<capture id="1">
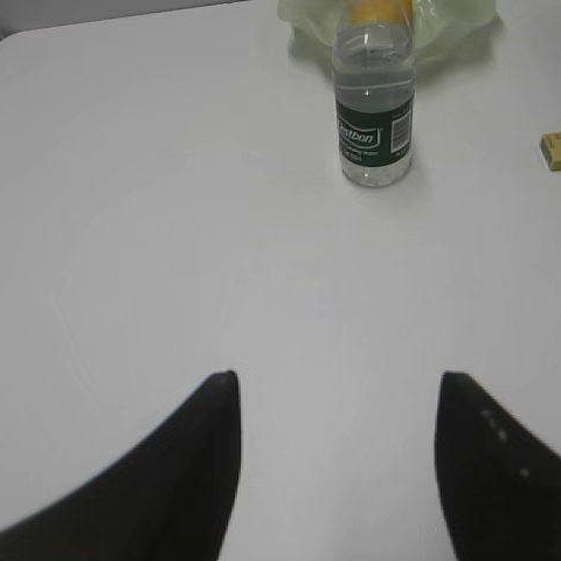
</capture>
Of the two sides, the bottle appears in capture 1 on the right.
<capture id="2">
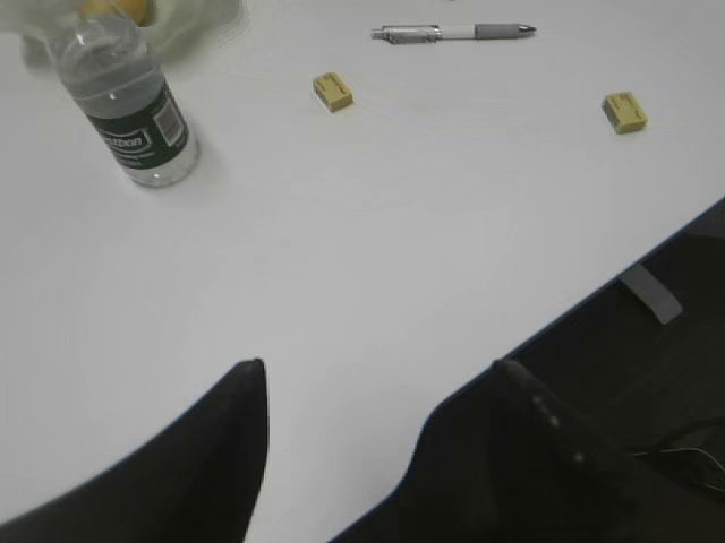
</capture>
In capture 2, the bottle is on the left.
